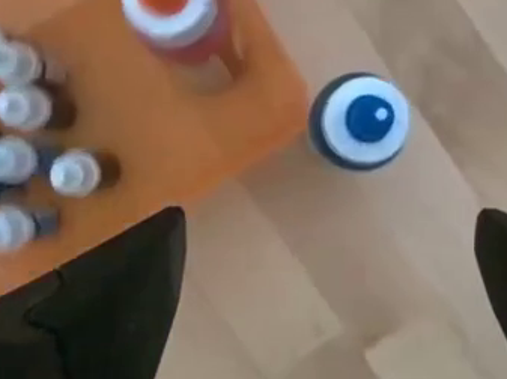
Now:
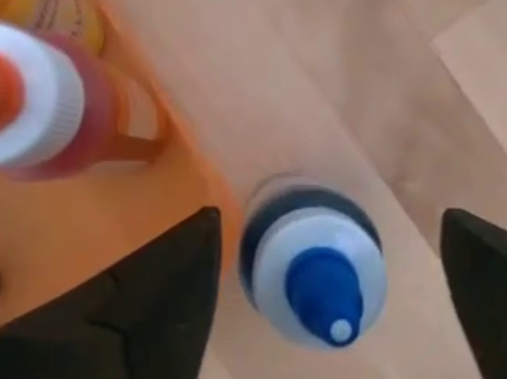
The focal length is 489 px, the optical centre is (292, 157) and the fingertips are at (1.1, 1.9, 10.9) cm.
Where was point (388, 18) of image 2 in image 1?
out of view
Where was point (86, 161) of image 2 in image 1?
[205, 57]
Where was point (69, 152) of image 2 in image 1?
[199, 44]
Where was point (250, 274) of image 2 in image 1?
[320, 120]
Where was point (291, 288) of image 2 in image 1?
[348, 117]
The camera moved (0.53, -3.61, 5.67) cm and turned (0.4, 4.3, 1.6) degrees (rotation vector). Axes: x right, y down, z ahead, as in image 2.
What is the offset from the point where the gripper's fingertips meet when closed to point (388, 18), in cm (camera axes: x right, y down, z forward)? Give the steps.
Same point in image 1: out of view, so can't triangulate
Depth by eye ~ 19.4 cm
Right of the camera = (x - centre x) * depth / focal length = (388 - 292) * 19.4 / 489 = 3.8 cm
Down from the camera = (y - centre y) * depth / focal length = (18 - 157) * 19.4 / 489 = -5.5 cm
From the fingertips = (right, down, depth) - fingertips = (3.8, -5.5, 19.4) - (1.1, 1.9, 10.9) = (2.7, -7.4, 8.5) cm
Between the fingers? no
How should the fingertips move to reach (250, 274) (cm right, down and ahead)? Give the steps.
Same point in image 1: (320, 120)
Lens distortion: small
Corrected for the turn = (320, 120) rotated by (-0.4, -4.3, -1.6) degrees = (282, 123)
Parallax in y = 123 - 274 = -151 px
Pixels from centre = 123 - 157 = -34 px
Depth = (focal length * move down - pixels from centre * move ahead) / parallax = (489 * (-3.61) - (-34) * 5.67) / (-151) = (-1765.29 - (-192.78)) / (-151) = -1572.51 / (-151) = 10.4 cm
Right of the camera = (x - centre x) * depth / focal length = (250 - 292) * 10.4 / 489 = -0.9 cm
Down from the camera = (y - centre y) * depth / focal length = (274 - 157) * 10.4 / 489 = 2.5 cm
From the fingertips = (right, down, depth) - fingertips = (-0.9, 2.5, 10.4) - (1.1, 1.9, 10.9) = (-2.0, 0.6, -0.5) cm
Between the fingers? yes
